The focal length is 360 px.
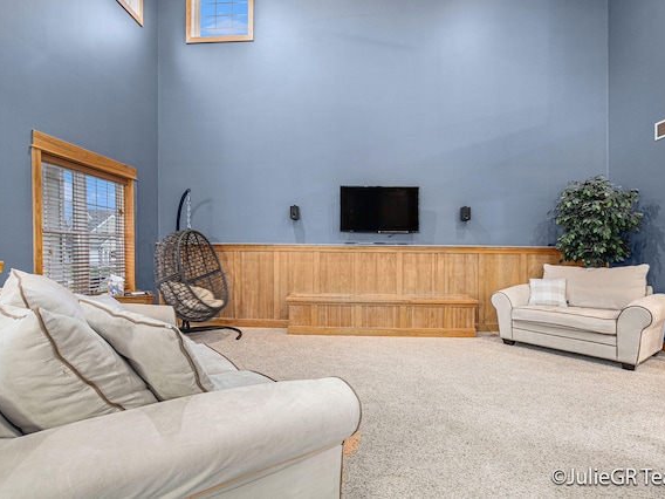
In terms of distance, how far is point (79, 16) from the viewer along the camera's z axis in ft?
11.7

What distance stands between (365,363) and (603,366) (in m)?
2.12

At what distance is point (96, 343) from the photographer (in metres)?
0.99

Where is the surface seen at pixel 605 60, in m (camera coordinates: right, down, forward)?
(3.57, -2.47, 4.70)

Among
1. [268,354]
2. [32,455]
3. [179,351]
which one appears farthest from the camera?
[268,354]

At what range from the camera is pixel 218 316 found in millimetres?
4858

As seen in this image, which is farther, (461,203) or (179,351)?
(461,203)

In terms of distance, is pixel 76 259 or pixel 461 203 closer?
pixel 76 259

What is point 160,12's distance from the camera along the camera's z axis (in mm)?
4987

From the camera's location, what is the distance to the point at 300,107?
193 inches

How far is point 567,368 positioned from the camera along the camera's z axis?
10.4ft

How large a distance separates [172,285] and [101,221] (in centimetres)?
113

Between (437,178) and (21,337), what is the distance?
183 inches

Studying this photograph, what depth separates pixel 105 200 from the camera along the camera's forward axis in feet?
13.6

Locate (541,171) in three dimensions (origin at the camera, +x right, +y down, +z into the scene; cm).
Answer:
(275, -103, 474)

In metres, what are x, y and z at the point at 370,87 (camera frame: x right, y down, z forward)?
(0.51, -2.19, 4.86)

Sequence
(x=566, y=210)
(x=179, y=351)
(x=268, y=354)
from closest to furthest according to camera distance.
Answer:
(x=179, y=351), (x=268, y=354), (x=566, y=210)

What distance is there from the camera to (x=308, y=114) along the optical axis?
4.90 meters

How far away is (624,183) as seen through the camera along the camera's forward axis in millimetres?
4423

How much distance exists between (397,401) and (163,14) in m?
5.71

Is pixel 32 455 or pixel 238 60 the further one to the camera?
pixel 238 60

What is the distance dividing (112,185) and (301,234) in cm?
233

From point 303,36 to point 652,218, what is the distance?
4.76 meters
